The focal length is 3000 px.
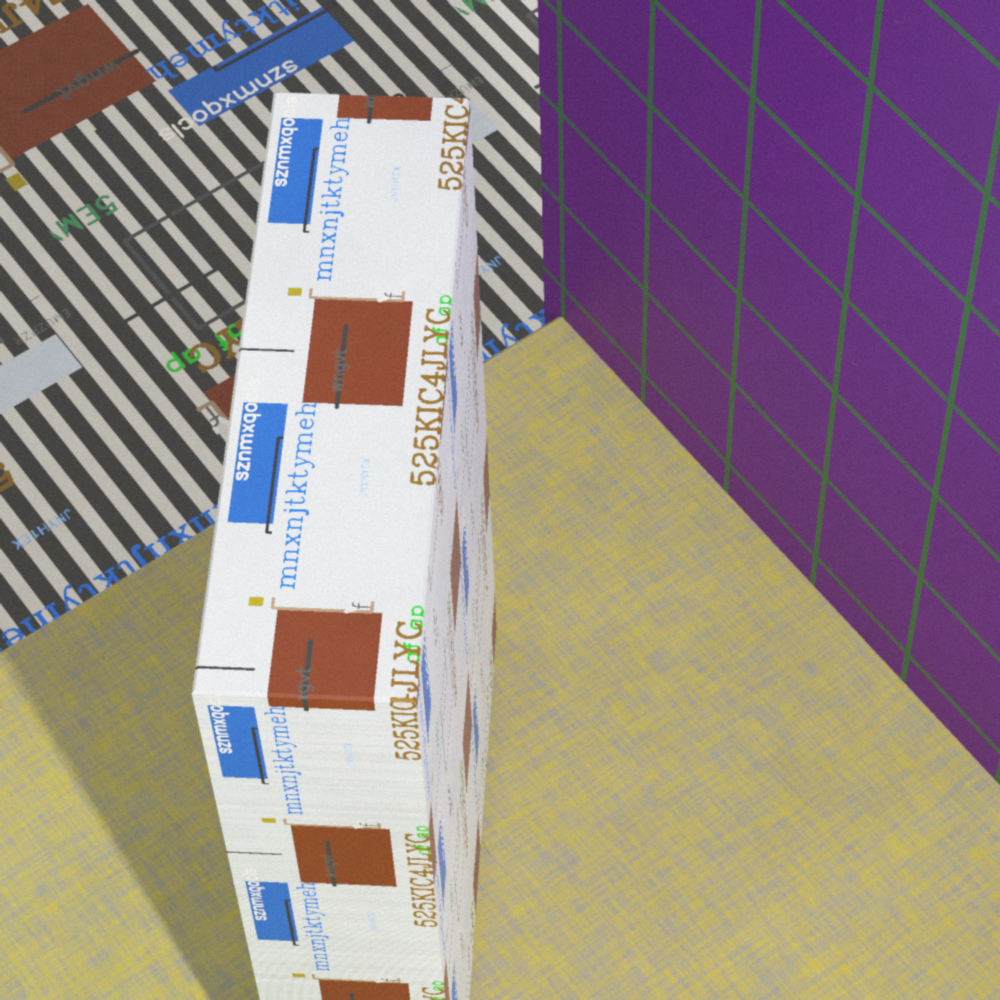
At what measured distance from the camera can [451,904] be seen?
2.981 ft

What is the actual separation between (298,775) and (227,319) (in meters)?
1.504

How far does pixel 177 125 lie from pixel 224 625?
65.18 inches

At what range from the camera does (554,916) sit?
1035 mm

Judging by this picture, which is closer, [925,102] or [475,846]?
[925,102]

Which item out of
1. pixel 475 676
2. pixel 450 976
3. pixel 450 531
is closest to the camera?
pixel 450 531

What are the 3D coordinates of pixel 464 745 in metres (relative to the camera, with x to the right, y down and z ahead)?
(-0.011, 0.077, 0.942)

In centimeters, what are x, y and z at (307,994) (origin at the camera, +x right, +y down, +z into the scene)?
(-5.8, 14.8, 89.9)

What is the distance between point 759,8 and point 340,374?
0.199 m

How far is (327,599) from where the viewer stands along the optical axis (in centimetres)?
76.3

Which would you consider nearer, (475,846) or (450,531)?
(450,531)

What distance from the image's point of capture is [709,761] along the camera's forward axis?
3.501 feet

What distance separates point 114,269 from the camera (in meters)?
2.294

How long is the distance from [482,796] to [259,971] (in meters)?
0.179

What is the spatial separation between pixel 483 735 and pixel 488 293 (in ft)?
4.109

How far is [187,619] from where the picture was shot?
3.626 feet

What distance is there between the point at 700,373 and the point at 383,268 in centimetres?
29.1

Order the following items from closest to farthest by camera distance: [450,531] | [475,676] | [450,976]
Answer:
[450,531] < [450,976] < [475,676]

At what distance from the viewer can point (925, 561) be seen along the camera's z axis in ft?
3.328

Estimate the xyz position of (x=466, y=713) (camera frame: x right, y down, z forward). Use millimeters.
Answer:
(-11, 67, 945)

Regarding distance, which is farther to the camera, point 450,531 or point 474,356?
point 474,356

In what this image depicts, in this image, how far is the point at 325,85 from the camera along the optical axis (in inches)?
94.14

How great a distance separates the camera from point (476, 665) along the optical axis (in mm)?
988
